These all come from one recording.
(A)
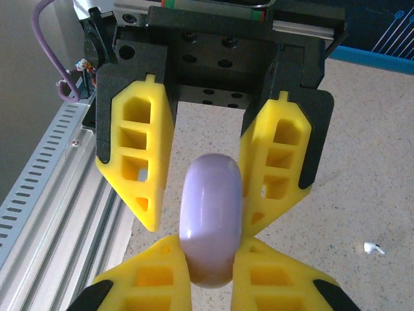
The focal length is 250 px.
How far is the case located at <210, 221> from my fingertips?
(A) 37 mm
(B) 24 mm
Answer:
(B) 24 mm
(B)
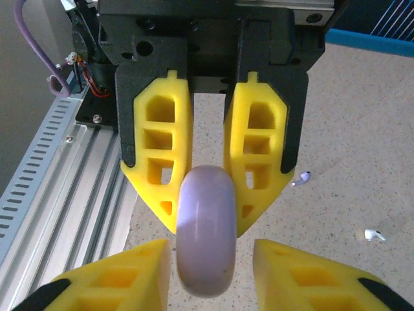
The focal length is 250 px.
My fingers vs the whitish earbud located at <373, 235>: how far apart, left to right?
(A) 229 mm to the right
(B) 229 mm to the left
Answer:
(A) 229 mm to the right
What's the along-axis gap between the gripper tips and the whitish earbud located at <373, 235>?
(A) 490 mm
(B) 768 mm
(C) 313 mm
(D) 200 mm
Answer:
(D) 200 mm
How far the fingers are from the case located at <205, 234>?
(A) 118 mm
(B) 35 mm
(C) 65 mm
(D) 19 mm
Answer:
(D) 19 mm
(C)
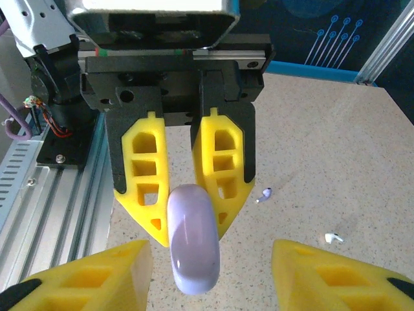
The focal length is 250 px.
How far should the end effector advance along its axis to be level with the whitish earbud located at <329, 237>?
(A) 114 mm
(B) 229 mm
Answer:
(B) 229 mm
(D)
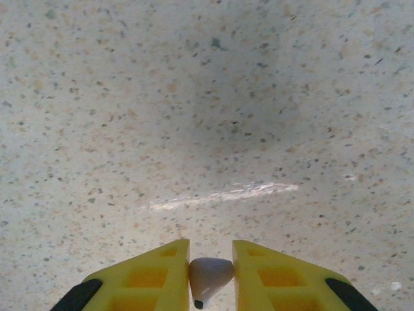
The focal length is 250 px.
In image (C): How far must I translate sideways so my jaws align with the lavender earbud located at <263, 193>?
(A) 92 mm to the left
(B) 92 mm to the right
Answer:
(B) 92 mm to the right
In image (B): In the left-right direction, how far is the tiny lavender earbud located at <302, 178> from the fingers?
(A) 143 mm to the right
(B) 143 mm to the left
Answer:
(A) 143 mm to the right
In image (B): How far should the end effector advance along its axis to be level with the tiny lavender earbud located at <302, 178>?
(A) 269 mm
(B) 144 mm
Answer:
(A) 269 mm
